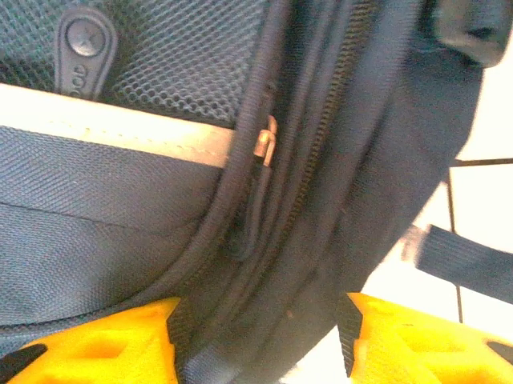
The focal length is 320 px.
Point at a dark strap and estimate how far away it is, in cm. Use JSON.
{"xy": [473, 259], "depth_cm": 14.1}
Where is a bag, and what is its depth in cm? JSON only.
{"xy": [121, 225], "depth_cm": 7.8}
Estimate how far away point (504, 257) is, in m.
0.139
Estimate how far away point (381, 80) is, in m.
0.099
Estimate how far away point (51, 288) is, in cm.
7.9
